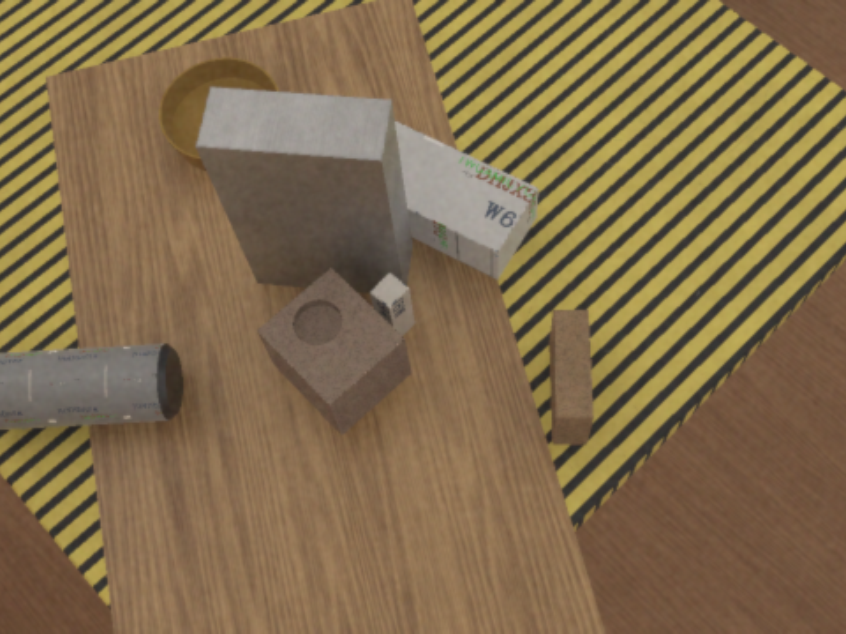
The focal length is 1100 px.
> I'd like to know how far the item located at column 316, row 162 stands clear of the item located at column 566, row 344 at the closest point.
around 4.3 inches
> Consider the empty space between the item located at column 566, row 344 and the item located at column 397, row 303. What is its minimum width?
around 3.8 inches
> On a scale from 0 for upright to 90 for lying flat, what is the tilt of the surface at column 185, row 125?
around 90 deg
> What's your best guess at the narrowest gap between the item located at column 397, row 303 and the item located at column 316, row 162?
around 0.4 inches
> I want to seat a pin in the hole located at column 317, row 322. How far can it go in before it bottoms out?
around 0.4 inches
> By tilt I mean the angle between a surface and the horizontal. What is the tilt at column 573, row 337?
around 0 deg
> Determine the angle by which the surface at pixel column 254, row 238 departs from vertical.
around 0 deg
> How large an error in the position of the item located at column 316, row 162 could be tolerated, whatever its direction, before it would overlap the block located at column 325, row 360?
around 0.5 inches
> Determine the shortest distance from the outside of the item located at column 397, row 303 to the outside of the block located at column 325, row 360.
around 0.3 inches
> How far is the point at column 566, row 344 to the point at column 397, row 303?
around 4.6 inches
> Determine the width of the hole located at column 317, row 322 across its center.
around 1.3 inches
